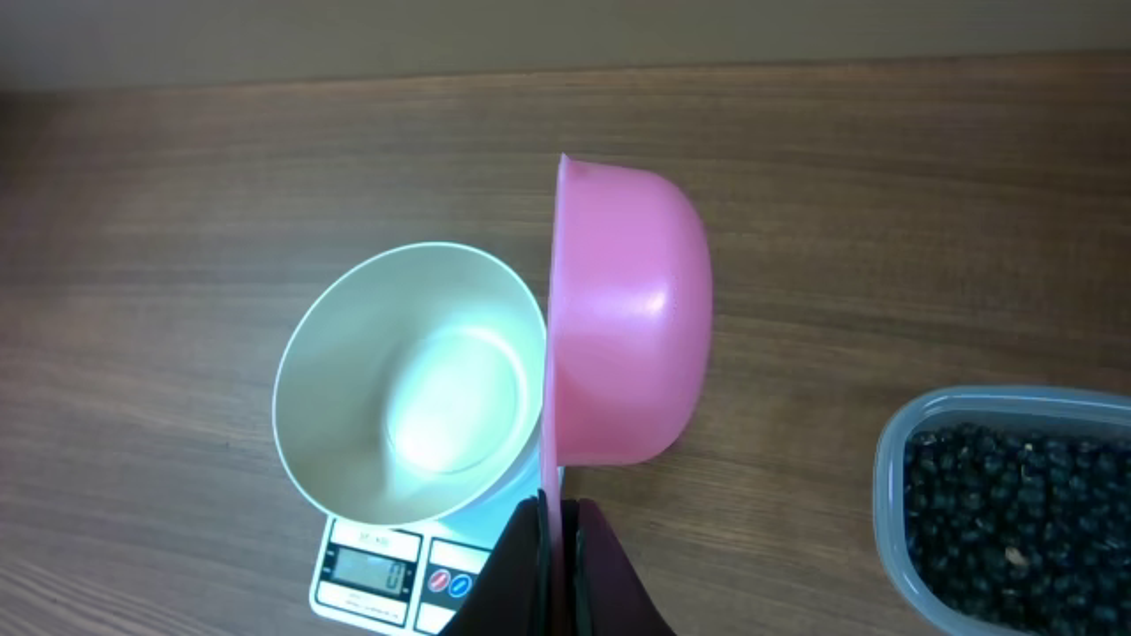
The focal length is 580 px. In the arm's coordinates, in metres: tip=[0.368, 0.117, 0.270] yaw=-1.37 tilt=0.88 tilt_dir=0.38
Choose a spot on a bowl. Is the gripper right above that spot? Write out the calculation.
Bowl: at (1038, 408)
Going straight down, the gripper lands at: (658, 567)
Gap right in the picture ≈ 0.189 m
Gap up in the picture ≈ 0.067 m
Picture right, in the arm's axes = (cos(yaw), sin(yaw)) = (cos(-1.37), sin(-1.37)) = (0.199, -0.980)
Picture up, in the arm's axes = (-sin(yaw), cos(yaw)) = (0.980, 0.199)
Move = gap right · picture right + gap up · picture up = 0.189 · (0.199, -0.980) + 0.067 · (0.980, 0.199) = (0.103, -0.172) m
Goal = tip + move = (0.368, 0.117) + (0.103, -0.172) = (0.471, -0.055) m
Length of the move = √(0.103² + (-0.172)²) = 0.200 m
Lined up (within 0.02 m)? 0.200 ≥ 0.02, so no
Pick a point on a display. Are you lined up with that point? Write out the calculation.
Display: at (366, 571)
Going straight down, the gripper lands at: (658, 567)
Gap right in the picture ≈ -0.183 m
Gap up in the picture ≈ -0.003 m
Picture right, in the arm's axes = (cos(yaw), sin(yaw)) = (cos(-1.37), sin(-1.37)) = (0.199, -0.980)
Picture up, in the arm's axes = (-sin(yaw), cos(yaw)) = (0.980, 0.199)
Move = gap right · picture right + gap up · picture up = -0.183 · (0.199, -0.980) + (-0.003) · (0.980, 0.199) = (-0.039, 0.179) m
Goal = tip + move = (0.368, 0.117) + (-0.039, 0.179) = (0.329, 0.296) m
Length of the move = √((-0.039)² + 0.179²) = 0.183 m
Lined up (within 0.02 m)? 0.183 ≥ 0.02, so no
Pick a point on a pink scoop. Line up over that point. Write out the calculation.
Pink scoop: at (630, 274)
Going straight down, the gripper lands at: (658, 567)
Gap right in the picture ≈ 0.015 m (as if seen from straight overhead; perspective puts the point's pixel left of the landing spot)
Gap up in the picture ≈ 0.036 m
Picture right, in the arm's axes = (cos(yaw), sin(yaw)) = (cos(-1.37), sin(-1.37)) = (0.199, -0.980)
Picture up, in the arm's axes = (-sin(yaw), cos(yaw)) = (0.980, 0.199)
Move = gap right · picture right + gap up · picture up = 0.015 · (0.199, -0.980) + 0.036 · (0.980, 0.199) = (0.038, -0.008) m
Goal = tip + move = (0.368, 0.117) + (0.038, -0.008) = (0.406, 0.109) m
Length of the move = √(0.038² + (-0.008)²) = 0.039 m
Lined up before moving (within 0.02 m)? 0.039 ≥ 0.02, so no
